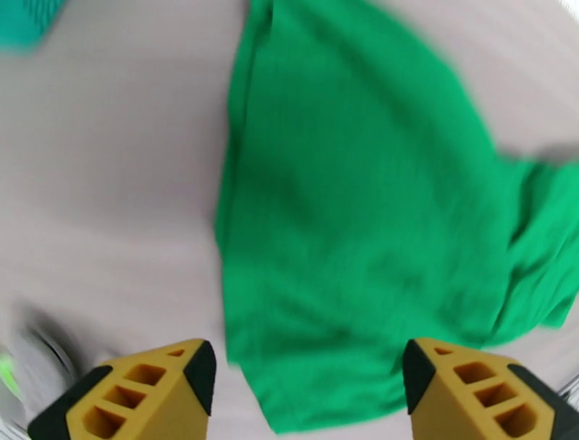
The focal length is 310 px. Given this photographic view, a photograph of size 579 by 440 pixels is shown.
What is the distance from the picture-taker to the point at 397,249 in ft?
0.634

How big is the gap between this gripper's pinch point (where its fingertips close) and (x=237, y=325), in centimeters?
9.3

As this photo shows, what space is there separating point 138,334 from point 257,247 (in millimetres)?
96

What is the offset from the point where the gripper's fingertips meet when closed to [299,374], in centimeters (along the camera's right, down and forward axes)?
(-0.1, 5.6, 9.2)

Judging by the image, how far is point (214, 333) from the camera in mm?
170

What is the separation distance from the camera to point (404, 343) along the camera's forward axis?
200mm

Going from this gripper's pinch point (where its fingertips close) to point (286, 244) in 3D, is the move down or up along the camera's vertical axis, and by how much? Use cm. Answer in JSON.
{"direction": "up", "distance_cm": 3.2}

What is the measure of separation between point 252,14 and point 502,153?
0.230 m

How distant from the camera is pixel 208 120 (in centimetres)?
16.5

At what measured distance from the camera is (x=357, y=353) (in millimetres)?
191

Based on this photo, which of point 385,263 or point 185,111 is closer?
point 185,111

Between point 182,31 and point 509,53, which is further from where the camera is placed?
point 509,53

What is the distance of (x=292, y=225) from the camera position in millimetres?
177

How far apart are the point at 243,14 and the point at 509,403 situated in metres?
0.230

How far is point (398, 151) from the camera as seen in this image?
7.48 inches

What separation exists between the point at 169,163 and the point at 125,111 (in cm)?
4.6

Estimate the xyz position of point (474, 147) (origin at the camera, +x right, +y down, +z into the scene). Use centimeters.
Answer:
(14.0, -5.5, 20.5)

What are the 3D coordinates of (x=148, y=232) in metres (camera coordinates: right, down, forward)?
(-0.086, 0.009, 0.160)

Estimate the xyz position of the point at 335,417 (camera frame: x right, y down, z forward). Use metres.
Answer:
(0.029, 0.152, 0.191)

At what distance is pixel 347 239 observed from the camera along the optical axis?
18.5 cm

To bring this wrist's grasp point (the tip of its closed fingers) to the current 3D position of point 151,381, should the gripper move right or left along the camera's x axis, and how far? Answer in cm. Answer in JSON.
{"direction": "left", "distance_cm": 4.6}

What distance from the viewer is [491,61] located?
21.5cm

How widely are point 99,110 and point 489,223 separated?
297 mm

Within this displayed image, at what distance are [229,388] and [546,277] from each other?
1.094 ft

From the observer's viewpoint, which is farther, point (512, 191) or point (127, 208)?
point (512, 191)
